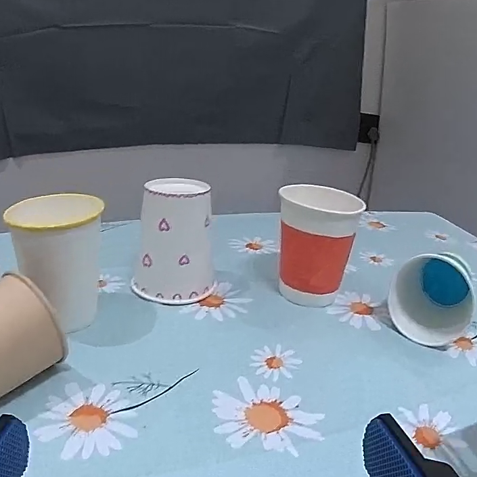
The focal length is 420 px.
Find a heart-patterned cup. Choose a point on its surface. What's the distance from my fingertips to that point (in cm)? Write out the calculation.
Where the fingertips would meet: pixel (192, 409), depth ≈ 13.1 cm
Heart-patterned cup: pixel (172, 240), depth ≈ 32.4 cm
Ahead = object depth − fingertip depth = 32.4 − 13.1 = 19.3 cm
Right of the fingertips ≈ -1.6 cm
Down from the fingertips ≈ -8.2 cm
Distance = √(ahead² + right² + down²) = √(19.3² + (-1.6)² + (-8.2)²) = 21.0 cm
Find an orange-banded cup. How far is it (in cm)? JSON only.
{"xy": [316, 245], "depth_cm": 31.4}
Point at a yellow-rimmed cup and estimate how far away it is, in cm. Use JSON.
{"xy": [59, 260], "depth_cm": 27.0}
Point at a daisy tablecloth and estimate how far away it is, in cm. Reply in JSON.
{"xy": [168, 348], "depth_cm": 29.4}
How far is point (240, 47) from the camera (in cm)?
88.0
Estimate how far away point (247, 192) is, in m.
1.089
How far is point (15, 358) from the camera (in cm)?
22.3
